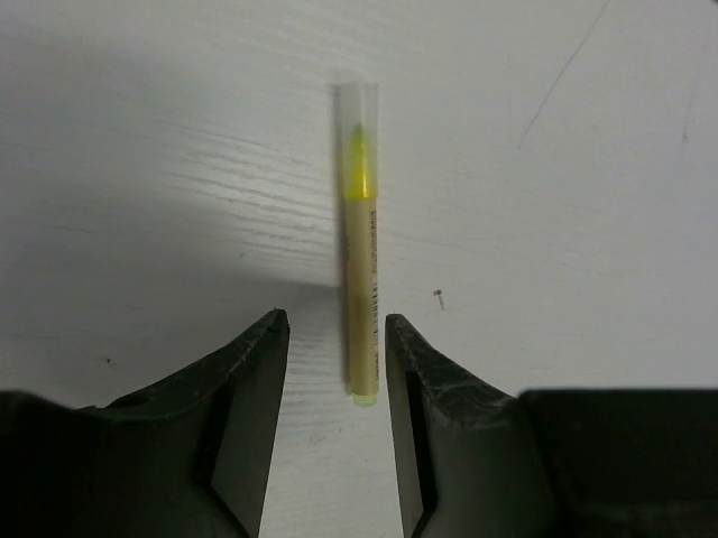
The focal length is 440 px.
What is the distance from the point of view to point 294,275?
6.20 inches

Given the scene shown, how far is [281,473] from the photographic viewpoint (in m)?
0.172

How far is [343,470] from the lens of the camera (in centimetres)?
18.4

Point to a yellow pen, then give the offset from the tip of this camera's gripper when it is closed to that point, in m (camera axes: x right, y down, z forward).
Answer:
(359, 269), offset (0.009, -0.018, 0.013)

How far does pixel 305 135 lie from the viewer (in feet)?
0.488

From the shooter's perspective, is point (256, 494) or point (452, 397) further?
point (256, 494)

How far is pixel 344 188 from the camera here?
15.7cm

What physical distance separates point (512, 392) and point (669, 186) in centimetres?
14.3

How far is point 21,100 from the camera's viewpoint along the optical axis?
0.115 meters

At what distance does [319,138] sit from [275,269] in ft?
0.156

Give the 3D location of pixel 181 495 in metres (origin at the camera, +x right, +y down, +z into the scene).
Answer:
(-0.025, 0.032, 0.063)

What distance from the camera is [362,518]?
0.194 m

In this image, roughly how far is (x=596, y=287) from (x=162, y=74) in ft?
0.718

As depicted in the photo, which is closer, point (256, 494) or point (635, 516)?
point (635, 516)

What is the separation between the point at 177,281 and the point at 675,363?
0.982ft

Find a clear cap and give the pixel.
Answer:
(357,123)

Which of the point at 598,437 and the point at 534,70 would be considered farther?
the point at 534,70

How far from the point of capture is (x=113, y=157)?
12.7 cm

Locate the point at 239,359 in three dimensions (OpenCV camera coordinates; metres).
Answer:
(-0.025, 0.020, 0.100)
